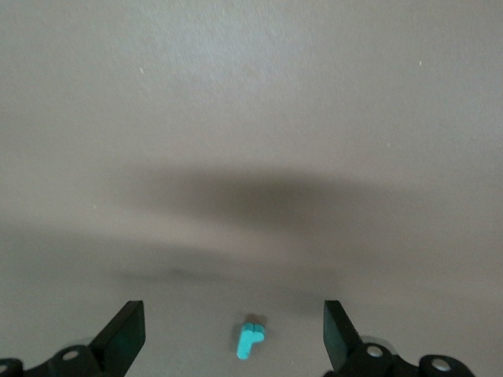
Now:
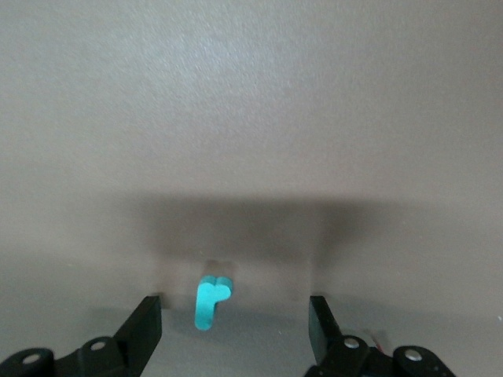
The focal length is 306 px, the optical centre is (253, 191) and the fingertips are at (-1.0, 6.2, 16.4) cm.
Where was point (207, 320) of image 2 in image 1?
[246, 353]
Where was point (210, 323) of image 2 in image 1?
[247, 355]
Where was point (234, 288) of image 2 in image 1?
[266, 333]
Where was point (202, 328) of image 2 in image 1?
[241, 358]
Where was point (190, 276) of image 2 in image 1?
[234, 322]
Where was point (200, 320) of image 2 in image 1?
[240, 352]
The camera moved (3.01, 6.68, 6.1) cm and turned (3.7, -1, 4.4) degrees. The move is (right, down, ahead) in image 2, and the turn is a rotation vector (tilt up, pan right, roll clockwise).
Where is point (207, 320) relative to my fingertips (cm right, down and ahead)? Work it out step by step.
Match in image 1: (246, 353)
Lens distortion: small
Without the rotation = (246, 353) rotated by (-3.7, 1, -4.4) degrees = (265, 379)
Parallax in y = 379 - 320 = 59 px
Pixels from centre = 379 - 191 = 188 px
Depth = (focal length * move down - pixels from centre * move ahead) / parallax = (306 * 6.68 - 188 * 6.1) / 59 = (2044.08 - 1146.8) / 59 = 897.28 / 59 = 15.2 cm
Right of the camera = (x - centre x) * depth / focal length = (207 - 253) * 15.2 / 306 = -2.3 cm
Down from the camera = (y - centre y) * depth / focal length = (320 - 191) * 15.2 / 306 = 6.4 cm
From the fingertips = (right, down, depth) - fingertips = (-2.3, 6.4, 15.2) - (-1.0, 6.2, 16.4) = (-1.3, 0.2, -1.2) cm
Is that point where the fingertips would close? yes
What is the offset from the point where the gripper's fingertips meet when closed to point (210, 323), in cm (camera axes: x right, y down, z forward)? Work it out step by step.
Match in image 1: (247, 355)
Lens distortion: small
Without the rotation = (247, 355) rotated by (-3.7, 1, -4.4) degrees = (266, 381)
Parallax in y = 381 - 323 = 58 px
Pixels from centre = 381 - 191 = 190 px
Depth = (focal length * move down - pixels from centre * move ahead) / parallax = (306 * 6.68 - 190 * 6.1) / 58 = (2044.08 - 1159) / 58 = 885.08 / 58 = 15.3 cm
Right of the camera = (x - centre x) * depth / focal length = (210 - 253) * 15.3 / 306 = -2.1 cm
Down from the camera = (y - centre y) * depth / focal length = (323 - 191) * 15.3 / 306 = 6.6 cm
From the fingertips = (right, down, depth) - fingertips = (-2.1, 6.6, 15.3) - (-1.0, 6.2, 16.4) = (-1.1, 0.4, -1.1) cm
Is that point where the fingertips would close? yes
